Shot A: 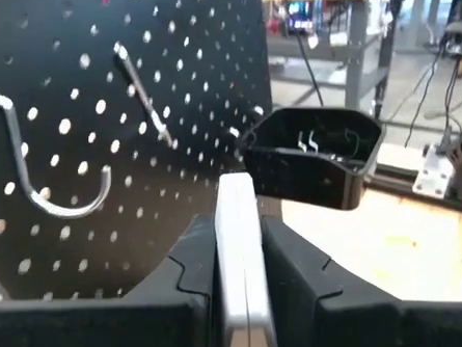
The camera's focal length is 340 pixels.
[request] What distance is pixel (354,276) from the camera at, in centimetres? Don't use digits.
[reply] Seven centimetres
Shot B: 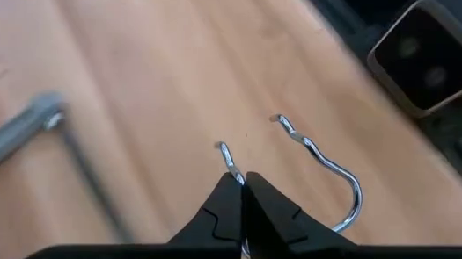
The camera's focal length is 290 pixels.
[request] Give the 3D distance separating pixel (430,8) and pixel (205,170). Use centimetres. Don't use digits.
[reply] Twelve centimetres
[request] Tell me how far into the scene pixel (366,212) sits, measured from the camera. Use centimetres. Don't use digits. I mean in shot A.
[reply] Fifty-nine centimetres
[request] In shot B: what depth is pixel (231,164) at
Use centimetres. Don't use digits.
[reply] Fourteen centimetres
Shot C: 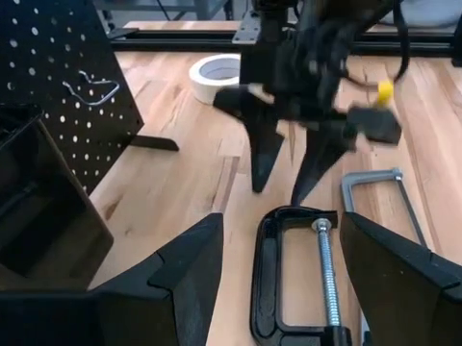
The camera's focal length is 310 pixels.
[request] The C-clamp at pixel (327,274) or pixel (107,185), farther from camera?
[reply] Pixel (107,185)
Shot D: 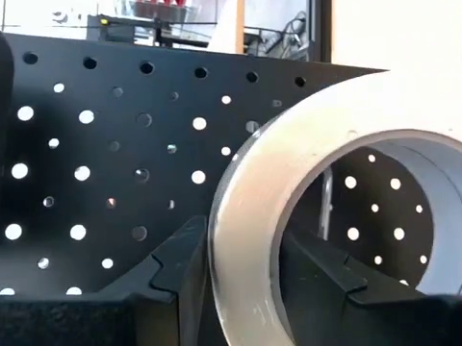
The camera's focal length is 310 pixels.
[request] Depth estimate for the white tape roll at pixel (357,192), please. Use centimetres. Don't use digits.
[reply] Fifteen centimetres
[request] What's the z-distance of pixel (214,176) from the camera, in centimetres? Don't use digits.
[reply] Thirteen centimetres
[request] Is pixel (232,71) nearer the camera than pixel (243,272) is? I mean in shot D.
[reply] No
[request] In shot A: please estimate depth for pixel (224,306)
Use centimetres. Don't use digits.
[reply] Seven centimetres
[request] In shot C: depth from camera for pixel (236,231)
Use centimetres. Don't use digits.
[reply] Thirty-four centimetres
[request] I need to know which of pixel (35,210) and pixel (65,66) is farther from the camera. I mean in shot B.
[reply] Pixel (65,66)
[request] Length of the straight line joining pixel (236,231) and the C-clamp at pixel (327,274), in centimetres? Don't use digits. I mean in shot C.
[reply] Eleven centimetres
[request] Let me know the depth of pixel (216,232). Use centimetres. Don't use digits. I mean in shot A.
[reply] Nine centimetres
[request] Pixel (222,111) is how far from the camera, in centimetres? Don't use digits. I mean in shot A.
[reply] Twenty-five centimetres
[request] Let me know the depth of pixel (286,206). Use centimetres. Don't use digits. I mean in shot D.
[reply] Nine centimetres
